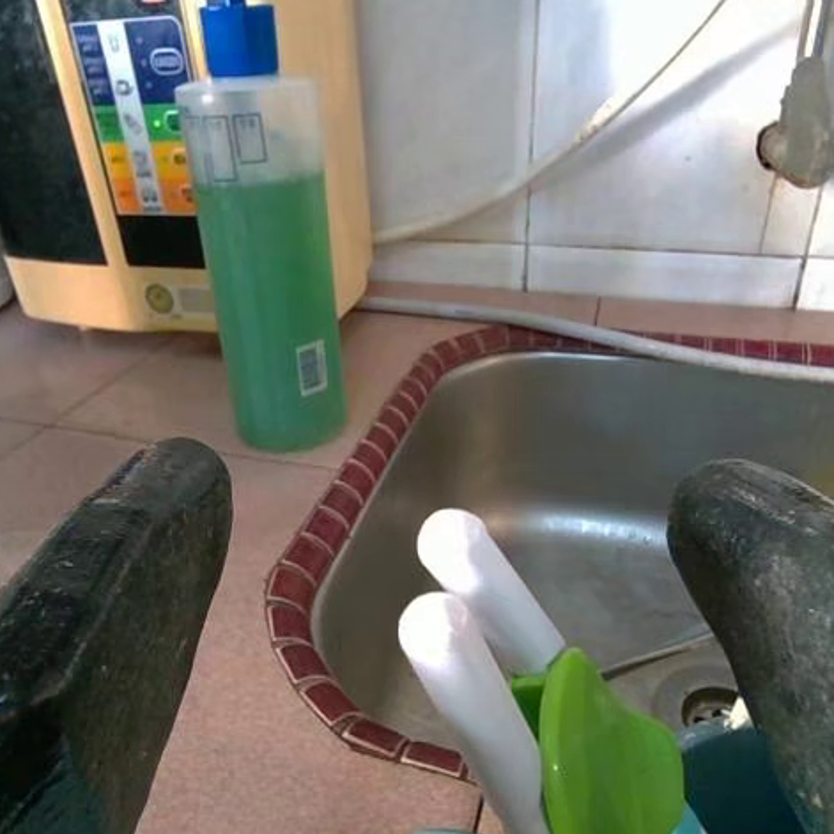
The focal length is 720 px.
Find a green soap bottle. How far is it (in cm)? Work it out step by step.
Location: (250, 119)
Edge pixels: (202, 235), (326, 213)
Span in the image = √((326 - 202)² + (235 - 213)²) = 126 px
Real span ≈ 5.6 cm
Depth = focal length × real span / span in the image = 720 × 5.6 / 126 = 32.0 cm
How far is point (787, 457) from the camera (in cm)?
46.7
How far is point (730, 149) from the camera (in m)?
0.470
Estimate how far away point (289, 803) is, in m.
0.204
